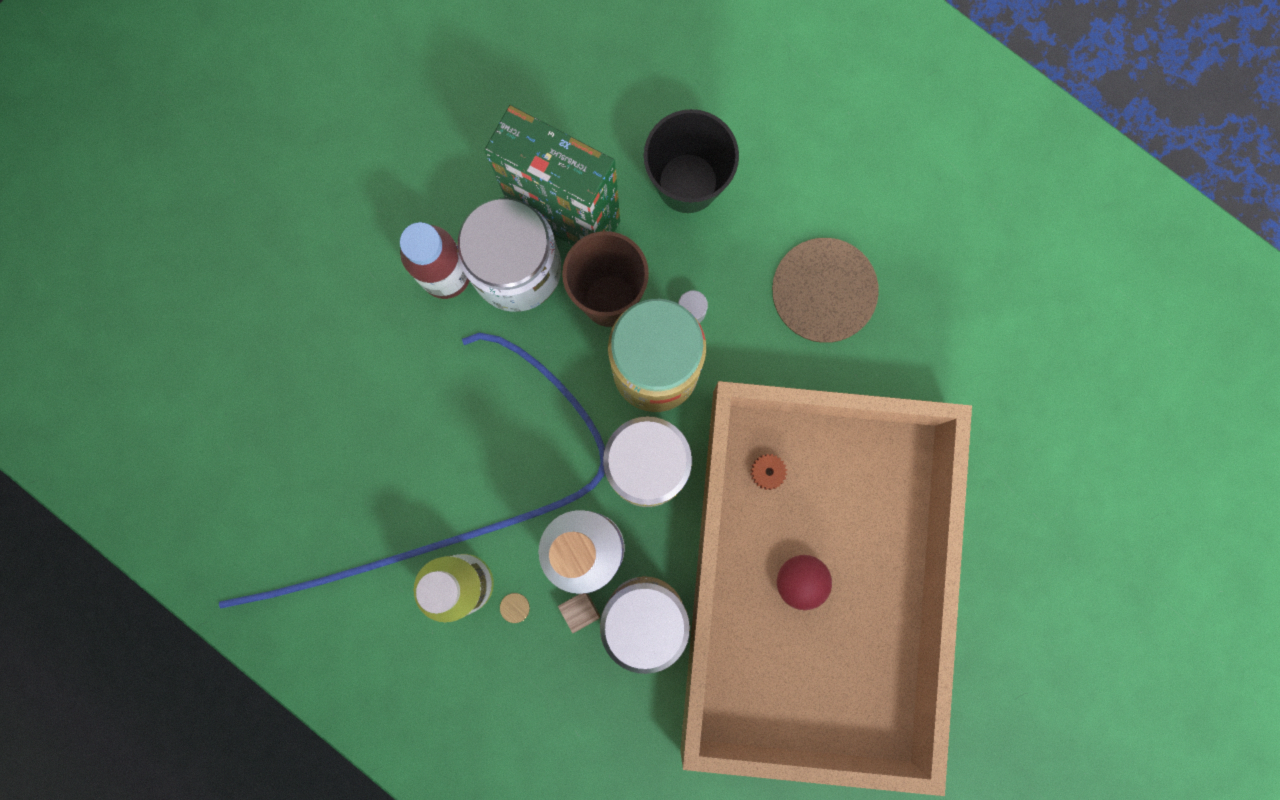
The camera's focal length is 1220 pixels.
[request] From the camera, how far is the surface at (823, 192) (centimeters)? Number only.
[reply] 105.3
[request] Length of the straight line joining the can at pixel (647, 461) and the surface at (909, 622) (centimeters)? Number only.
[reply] 27.9
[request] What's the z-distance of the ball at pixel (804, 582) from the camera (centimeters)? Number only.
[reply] 97.2
